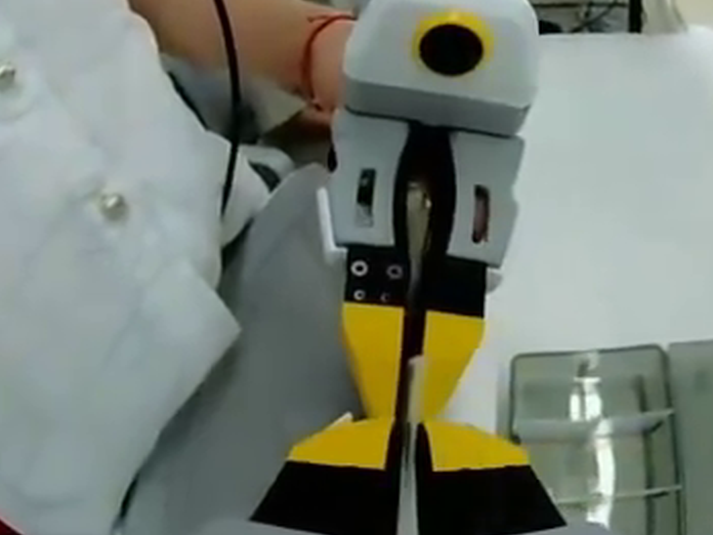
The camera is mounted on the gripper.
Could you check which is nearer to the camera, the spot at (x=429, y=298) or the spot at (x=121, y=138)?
The spot at (x=429, y=298).

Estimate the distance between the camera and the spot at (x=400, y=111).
163 millimeters.

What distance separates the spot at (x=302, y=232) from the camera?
325 millimeters.

